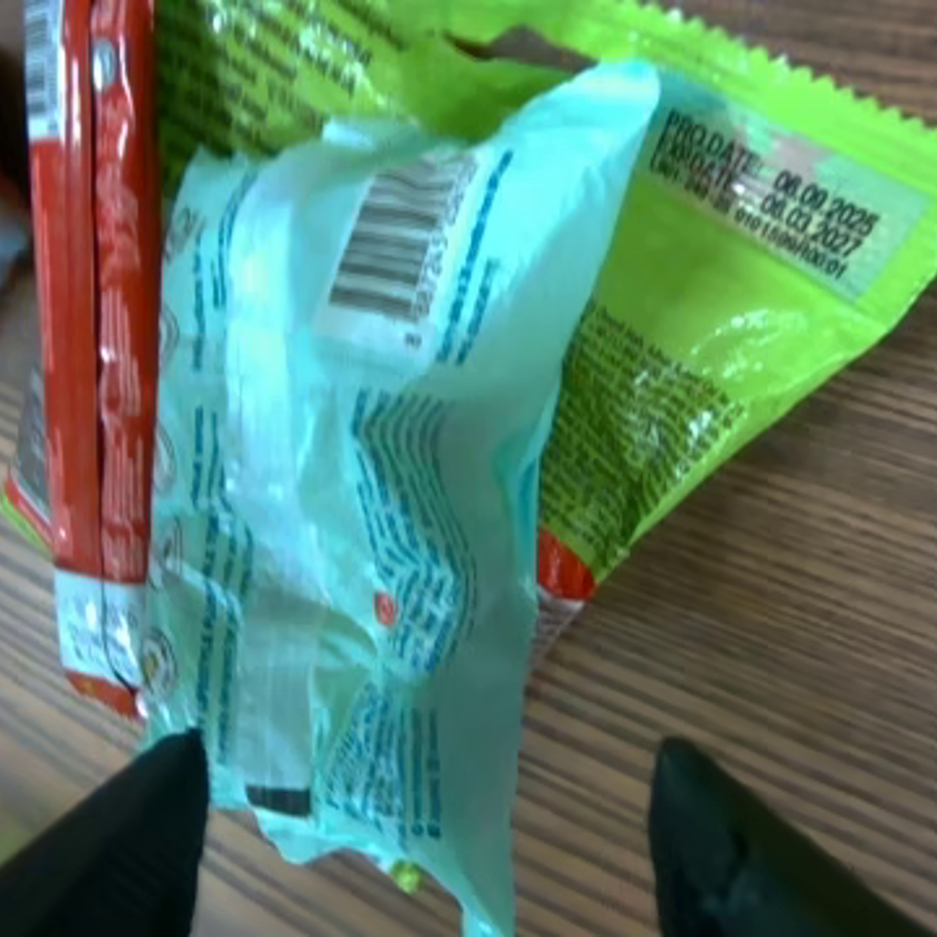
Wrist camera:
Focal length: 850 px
Operator: What's the camera's distance to the red packet located at (89, 37)? (in mm)
Robot: The depth is 148 mm.
Operator: Depth of the barcode located at (396, 243) from the viewer? (in mm)
Robot: That's 104 mm.
Operator: Give an estimate of the overall length of the barcode located at (396, 243). (in mm)
Robot: Best guess, 20 mm.
